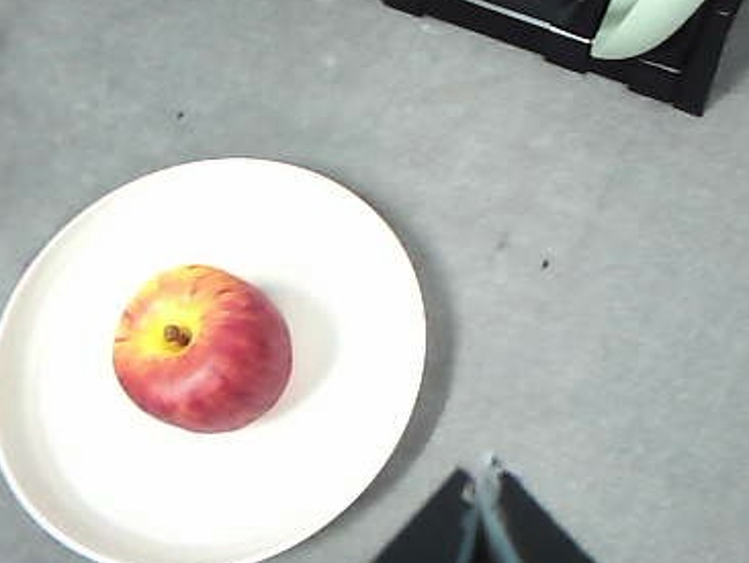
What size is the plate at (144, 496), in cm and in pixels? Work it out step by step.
True size ≈ 20.5 cm
Edge pixels: (45, 528), (367, 205)
Size in pixels = √((367 - 45)² + (528 - 205)²) = 456 px
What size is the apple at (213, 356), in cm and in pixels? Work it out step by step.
True size ≈ 7.4 cm
Edge pixels: (124, 311), (281, 390)
Size in pixels = √((281 - 124)² + (390 - 311)²) = 176 px
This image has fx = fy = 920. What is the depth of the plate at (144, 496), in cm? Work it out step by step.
Distance = focal length × true size / size in pixels = 920 × 20.5 / 456 = 41.4 cm
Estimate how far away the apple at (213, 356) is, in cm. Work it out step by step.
Distance = focal length × true size / size in pixels = 920 × 7.4 / 176 = 38.7 cm
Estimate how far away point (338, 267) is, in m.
0.46
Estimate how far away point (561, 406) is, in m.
0.44
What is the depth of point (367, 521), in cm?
42.0
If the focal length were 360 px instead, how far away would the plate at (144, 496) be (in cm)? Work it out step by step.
Distance = focal length × true size / size in pixels = 360 × 20.5 / 456 = 16.2 cm
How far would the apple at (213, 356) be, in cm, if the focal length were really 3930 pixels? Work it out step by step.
Distance = focal length × true size / size in pixels = 3930 × 7.4 / 176 = 165.2 cm
